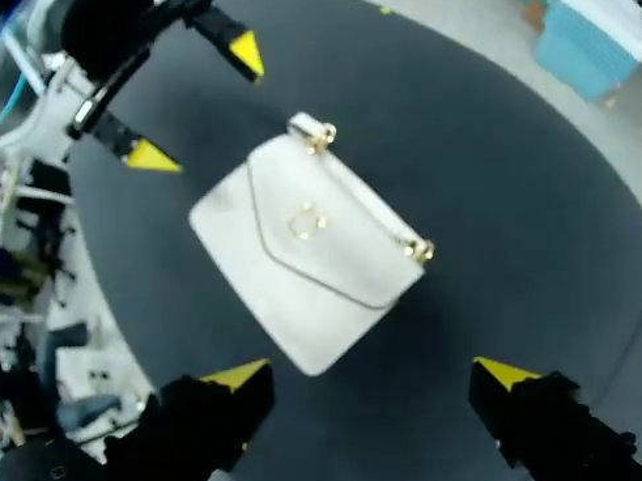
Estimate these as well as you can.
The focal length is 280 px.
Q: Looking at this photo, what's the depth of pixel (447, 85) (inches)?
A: It's roughly 11.6 inches from the lens.
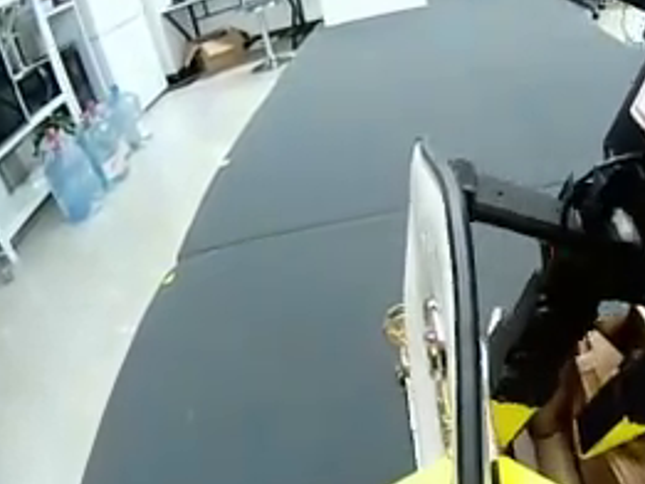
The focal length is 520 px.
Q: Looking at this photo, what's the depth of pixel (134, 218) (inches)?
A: It's roughly 110.6 inches from the lens.
